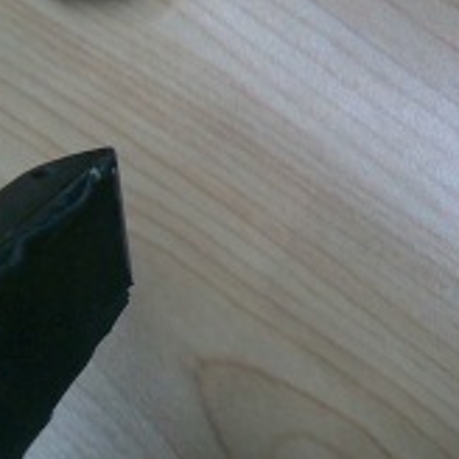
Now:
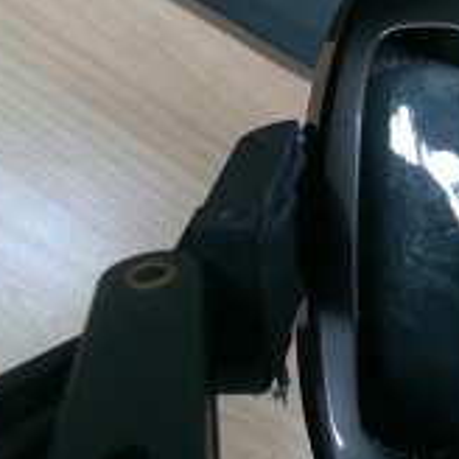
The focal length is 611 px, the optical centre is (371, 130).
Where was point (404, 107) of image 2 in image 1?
moved
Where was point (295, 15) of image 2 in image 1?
out of view
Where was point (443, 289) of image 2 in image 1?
moved
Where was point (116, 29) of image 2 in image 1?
out of view
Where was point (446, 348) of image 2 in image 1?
moved
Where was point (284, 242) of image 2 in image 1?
on the gripper
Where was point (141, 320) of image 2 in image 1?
on the gripper
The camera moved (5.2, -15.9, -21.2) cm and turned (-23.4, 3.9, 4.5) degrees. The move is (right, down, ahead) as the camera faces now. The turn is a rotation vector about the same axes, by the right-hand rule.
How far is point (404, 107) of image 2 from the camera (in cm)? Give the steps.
Match in image 1: it moved, so can't triangulate
Estimated depth ~ 9.0 cm
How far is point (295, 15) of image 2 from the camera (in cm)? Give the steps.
Match in image 1: out of view, so can't triangulate
Estimated depth ~ 31.9 cm
